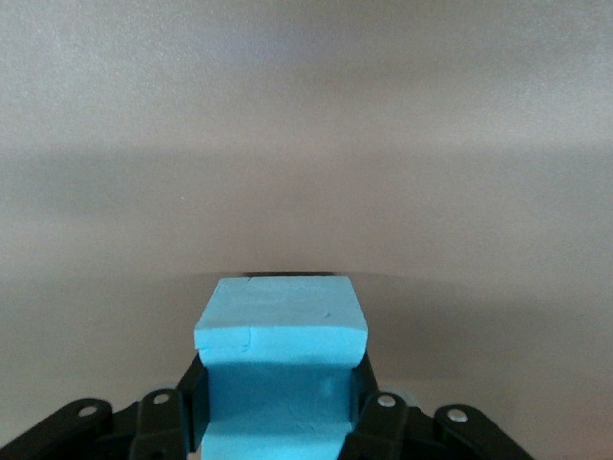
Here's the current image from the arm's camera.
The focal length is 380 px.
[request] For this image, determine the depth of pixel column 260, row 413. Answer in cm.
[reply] The depth is 13.1 cm.
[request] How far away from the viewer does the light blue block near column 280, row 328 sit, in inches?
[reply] It's about 5.0 in away.
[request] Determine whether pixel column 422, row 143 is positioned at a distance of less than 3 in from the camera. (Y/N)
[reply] N
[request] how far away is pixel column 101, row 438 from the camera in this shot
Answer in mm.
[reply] About 102 mm from the camera.
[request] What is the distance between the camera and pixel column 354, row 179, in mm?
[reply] About 177 mm.
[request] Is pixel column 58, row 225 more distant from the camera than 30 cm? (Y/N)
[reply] N
